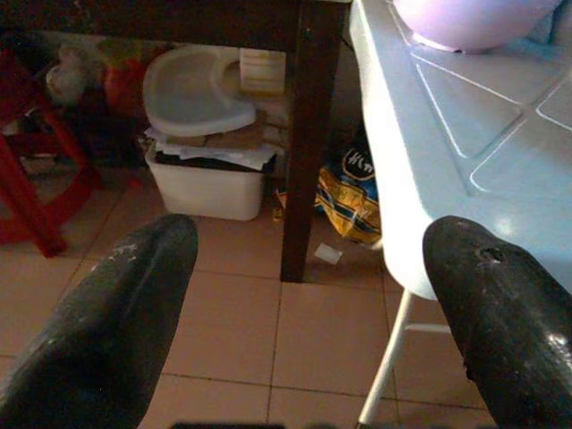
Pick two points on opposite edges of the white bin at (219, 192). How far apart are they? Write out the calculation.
True size ~ 30.2 cm
Edges: (153, 175), (260, 204)
Size in the image = sqrt((260 - 153)**2 + (204 - 175)**2) = 111 px
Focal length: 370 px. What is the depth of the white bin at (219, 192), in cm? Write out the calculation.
Distance = focal length * true size / size in the image = 370 * 30.2 / 111 = 100.7 cm
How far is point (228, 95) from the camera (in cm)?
102.5
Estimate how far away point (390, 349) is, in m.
0.73
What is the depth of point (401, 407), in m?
0.77
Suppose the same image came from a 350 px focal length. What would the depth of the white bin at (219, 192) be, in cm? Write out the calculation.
Distance = focal length * true size / size in the image = 350 * 30.2 / 111 = 95.2 cm
